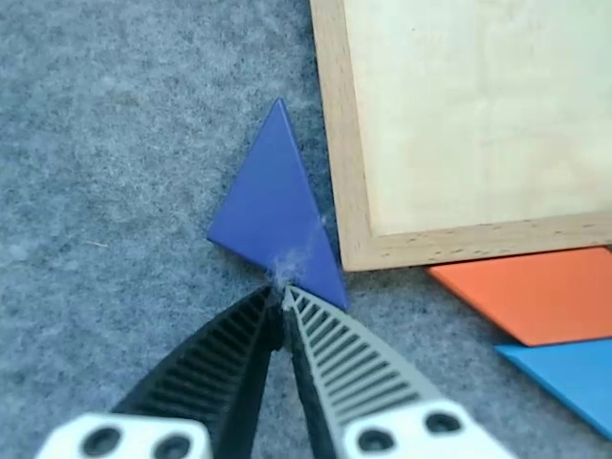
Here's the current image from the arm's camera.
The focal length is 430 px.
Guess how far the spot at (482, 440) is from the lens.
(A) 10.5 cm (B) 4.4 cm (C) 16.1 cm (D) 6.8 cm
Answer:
(D) 6.8 cm
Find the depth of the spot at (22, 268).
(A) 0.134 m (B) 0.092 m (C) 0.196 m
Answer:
(A) 0.134 m
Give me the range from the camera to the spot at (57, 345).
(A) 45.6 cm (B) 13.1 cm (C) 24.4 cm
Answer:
(B) 13.1 cm
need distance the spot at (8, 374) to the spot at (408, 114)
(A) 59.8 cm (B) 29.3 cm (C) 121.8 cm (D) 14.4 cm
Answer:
(D) 14.4 cm
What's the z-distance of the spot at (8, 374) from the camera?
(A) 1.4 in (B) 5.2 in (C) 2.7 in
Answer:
(B) 5.2 in
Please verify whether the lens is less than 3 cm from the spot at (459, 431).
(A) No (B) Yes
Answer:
(A) No
